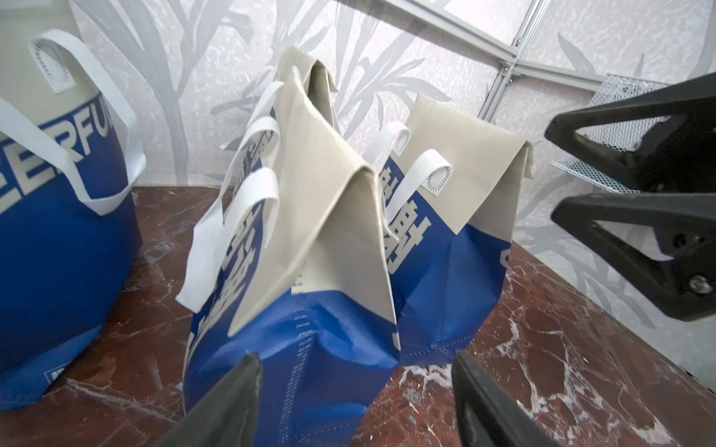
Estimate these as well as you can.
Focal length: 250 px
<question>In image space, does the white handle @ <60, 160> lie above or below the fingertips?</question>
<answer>above</answer>
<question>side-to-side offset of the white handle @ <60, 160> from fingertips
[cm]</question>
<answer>19.2 centimetres left</answer>
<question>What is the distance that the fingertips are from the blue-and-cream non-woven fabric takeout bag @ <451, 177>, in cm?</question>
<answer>16.8 centimetres</answer>
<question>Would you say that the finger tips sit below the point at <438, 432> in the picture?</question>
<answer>no</answer>
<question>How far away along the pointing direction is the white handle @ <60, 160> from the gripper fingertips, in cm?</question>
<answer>10.0 centimetres</answer>
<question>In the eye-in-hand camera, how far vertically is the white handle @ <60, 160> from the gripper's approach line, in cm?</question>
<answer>4.9 centimetres up</answer>
